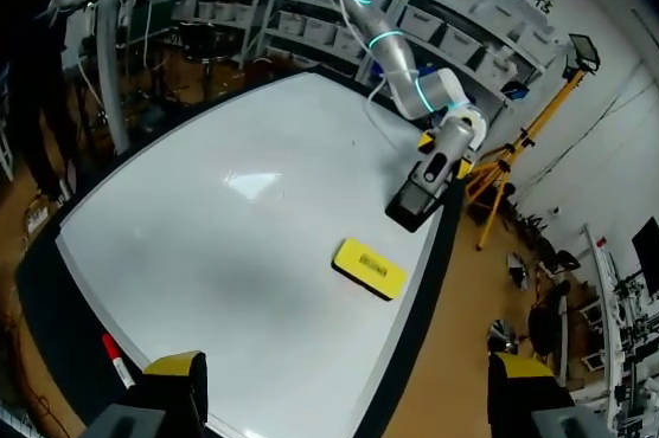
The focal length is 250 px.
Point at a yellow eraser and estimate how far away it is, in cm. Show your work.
Pixel: (358, 262)
Edges: (339, 250), (402, 289)
Size in the image = √((402 - 339)² + (289 - 250)²) = 74 px
Physical size ≈ 11.0 cm
Depth = focal length · physical size / size in the image = 250 · 11.0 / 74 = 37.2 cm
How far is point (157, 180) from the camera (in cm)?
33.2
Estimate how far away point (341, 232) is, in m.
0.410
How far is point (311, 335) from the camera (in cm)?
31.0
